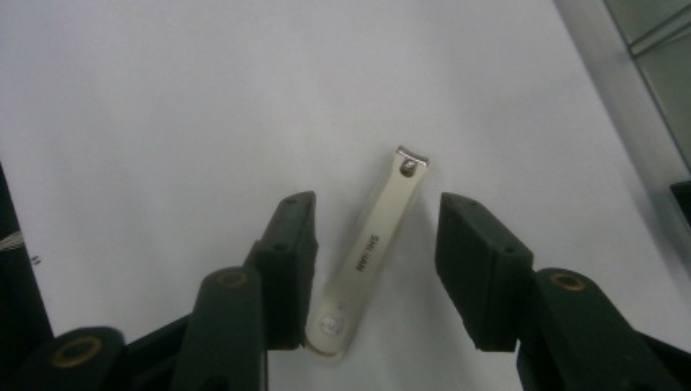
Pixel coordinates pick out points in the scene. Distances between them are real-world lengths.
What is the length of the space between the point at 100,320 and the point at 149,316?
1.7cm

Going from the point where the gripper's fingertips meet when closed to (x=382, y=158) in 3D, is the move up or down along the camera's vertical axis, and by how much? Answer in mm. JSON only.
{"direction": "up", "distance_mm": 19}

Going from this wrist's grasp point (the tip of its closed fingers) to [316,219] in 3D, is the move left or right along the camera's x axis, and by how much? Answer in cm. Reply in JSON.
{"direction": "left", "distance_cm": 1.8}

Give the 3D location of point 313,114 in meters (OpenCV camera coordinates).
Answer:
(-0.011, -0.028, 0.124)

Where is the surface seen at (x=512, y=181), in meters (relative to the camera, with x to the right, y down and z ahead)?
(0.057, -0.005, 0.120)

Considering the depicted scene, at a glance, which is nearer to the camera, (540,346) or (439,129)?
(540,346)

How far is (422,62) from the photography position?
12.4 cm

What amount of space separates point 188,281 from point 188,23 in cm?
9.2

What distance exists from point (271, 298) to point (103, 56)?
11.7 centimetres

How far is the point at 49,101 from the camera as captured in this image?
12.7cm

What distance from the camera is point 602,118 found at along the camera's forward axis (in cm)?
12.1

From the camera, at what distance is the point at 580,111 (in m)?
0.121

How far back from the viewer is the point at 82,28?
129 mm

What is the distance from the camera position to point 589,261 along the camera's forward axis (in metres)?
0.117

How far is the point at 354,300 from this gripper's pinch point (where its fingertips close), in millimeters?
26

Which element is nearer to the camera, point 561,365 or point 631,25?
point 561,365

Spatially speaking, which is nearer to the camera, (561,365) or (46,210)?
(561,365)

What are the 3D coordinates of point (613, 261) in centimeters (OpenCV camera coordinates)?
(9.0, 2.2, 11.7)

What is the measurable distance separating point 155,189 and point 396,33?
0.101 meters

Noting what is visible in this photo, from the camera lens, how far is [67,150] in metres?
0.125

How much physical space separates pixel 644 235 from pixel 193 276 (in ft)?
0.501

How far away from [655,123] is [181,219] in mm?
165

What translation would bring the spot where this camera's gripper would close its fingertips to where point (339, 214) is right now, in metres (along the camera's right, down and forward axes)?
(-0.011, 0.000, 0.008)

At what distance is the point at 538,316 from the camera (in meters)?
0.062

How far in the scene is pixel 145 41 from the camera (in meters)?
0.128
